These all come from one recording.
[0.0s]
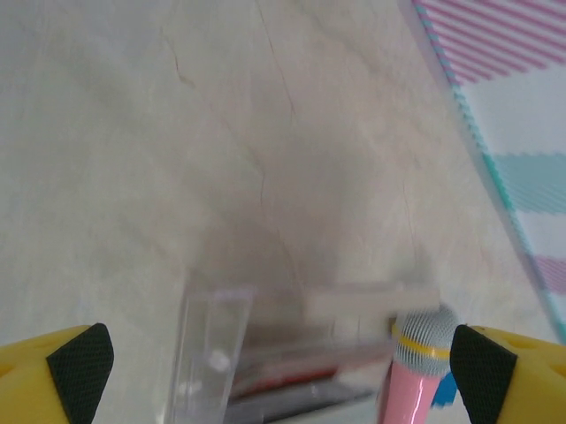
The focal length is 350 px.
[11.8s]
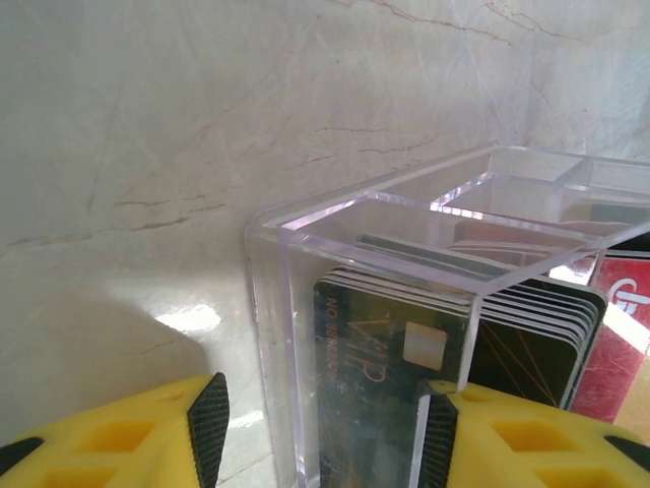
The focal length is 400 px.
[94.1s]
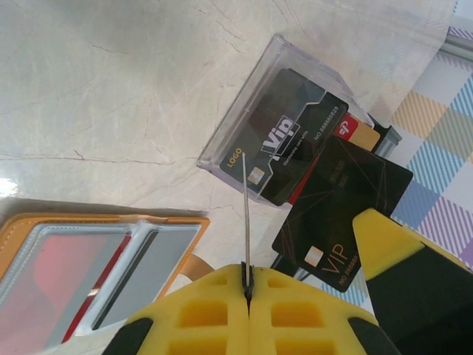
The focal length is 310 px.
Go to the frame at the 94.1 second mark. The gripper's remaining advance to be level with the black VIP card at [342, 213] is 95 millimetres.
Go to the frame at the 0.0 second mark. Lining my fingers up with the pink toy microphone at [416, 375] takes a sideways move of 98 millimetres right.
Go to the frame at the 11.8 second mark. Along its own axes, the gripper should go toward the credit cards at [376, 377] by 12 millimetres right and 5 millimetres up.
